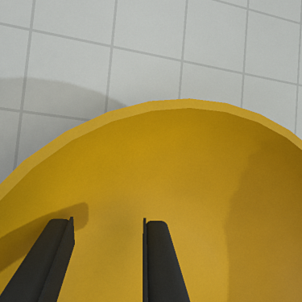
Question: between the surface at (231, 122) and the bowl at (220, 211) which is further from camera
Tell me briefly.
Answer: The bowl at (220, 211) lies farther out.

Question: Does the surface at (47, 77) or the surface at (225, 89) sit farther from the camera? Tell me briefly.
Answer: I think the surface at (225, 89).

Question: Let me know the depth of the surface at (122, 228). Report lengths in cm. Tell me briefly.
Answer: About 12.8cm.

